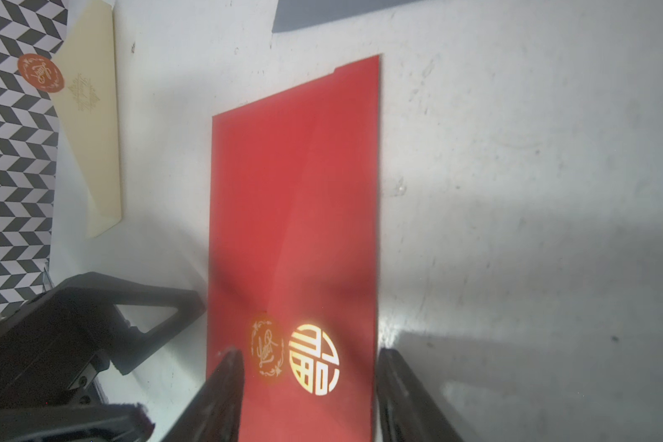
> Estimate the sideways and vertical offset of the gold seal @ x=315, y=366 from the gripper's line of sight. Roughly is fine. Reply in plain English.
Shift it 8 millimeters right and 19 millimeters down.
> Estimate the distance between the fingertips and the round orange seal @ x=268, y=350. Roughly is fine. Reply in plain English.
Something like 41 millimeters.
> What advance is still needed to bring the fingertips level with the envelope @ x=84, y=103? Roughly is fine. Reply in plain English.
199 millimeters.
> What advance is still needed to bring the fingertips level with the gold seal @ x=315, y=366? Roughly is fine. Reply in plain English.
That'd be 11 millimeters.
